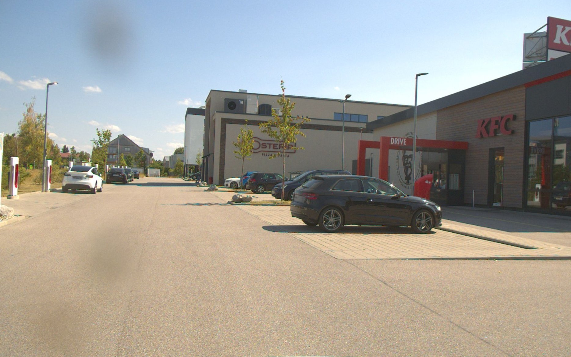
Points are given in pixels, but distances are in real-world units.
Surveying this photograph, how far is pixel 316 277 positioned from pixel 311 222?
538 centimetres

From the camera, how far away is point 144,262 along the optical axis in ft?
26.9

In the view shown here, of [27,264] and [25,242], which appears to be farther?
[25,242]

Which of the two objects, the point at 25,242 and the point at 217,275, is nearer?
the point at 217,275

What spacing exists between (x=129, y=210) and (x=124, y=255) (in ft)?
34.6

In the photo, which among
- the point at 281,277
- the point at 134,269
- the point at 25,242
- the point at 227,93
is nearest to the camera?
the point at 281,277

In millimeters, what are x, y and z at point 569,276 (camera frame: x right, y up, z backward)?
(4516, -1481, -7817)

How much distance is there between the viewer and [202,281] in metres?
6.82

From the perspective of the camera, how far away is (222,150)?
48.4 metres

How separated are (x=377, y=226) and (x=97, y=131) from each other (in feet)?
162

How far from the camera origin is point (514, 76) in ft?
76.9

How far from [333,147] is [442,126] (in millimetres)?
21521

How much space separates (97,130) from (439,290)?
180 feet

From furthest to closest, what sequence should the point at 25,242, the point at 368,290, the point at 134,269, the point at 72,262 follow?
the point at 25,242 > the point at 72,262 > the point at 134,269 > the point at 368,290

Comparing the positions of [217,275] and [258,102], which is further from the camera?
[258,102]

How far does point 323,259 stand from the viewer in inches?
333

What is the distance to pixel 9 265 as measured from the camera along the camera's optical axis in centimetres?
785

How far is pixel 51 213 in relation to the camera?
1775cm

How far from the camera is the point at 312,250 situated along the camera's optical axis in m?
9.45

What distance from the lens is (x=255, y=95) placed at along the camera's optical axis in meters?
52.7

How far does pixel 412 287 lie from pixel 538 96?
1919cm

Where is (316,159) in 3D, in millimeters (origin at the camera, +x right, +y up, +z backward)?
(3230, 1815, -50757)

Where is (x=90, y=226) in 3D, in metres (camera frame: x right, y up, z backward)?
(-5.31, -1.25, -13.45)
